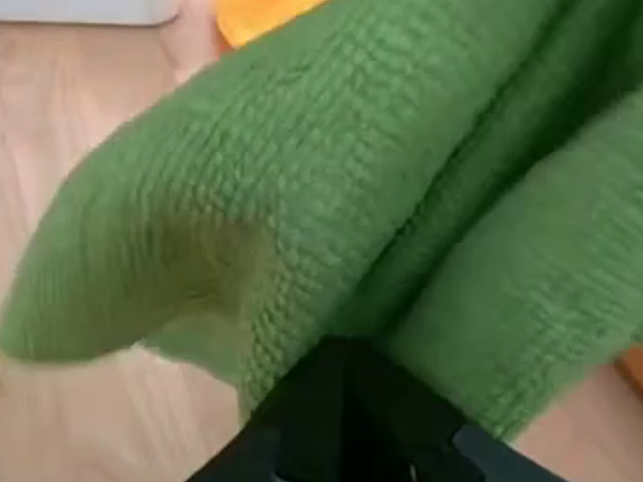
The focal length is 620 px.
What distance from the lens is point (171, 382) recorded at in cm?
23.9

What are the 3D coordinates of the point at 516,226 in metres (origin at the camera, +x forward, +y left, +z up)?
(0.095, -0.029, 0.002)

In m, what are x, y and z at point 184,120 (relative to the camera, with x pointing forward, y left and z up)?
(0.096, 0.022, 0.019)

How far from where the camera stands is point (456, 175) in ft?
0.34

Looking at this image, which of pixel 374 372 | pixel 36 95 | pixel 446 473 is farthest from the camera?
pixel 36 95

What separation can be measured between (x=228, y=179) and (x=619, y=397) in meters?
0.24

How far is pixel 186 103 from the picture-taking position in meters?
0.10

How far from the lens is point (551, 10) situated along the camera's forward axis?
0.10 metres

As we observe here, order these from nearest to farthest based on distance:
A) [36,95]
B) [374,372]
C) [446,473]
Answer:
[446,473]
[374,372]
[36,95]

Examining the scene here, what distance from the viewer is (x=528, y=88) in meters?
0.10

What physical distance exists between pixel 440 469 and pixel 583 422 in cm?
22.7

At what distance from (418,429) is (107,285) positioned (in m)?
0.06

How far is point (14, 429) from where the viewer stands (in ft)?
0.71

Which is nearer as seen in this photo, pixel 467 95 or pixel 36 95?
pixel 467 95

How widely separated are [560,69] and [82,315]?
0.297 feet

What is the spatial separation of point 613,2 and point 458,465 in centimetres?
7.5

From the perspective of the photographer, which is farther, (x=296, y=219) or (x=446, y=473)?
(x=296, y=219)

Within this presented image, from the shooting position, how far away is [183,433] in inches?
8.95

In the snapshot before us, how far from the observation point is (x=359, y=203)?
0.09 meters

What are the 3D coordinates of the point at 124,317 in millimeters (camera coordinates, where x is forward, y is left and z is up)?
(112, 37, -14)

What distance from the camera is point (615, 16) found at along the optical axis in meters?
0.10

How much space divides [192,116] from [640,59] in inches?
2.73

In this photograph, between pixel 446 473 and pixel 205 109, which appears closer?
pixel 446 473
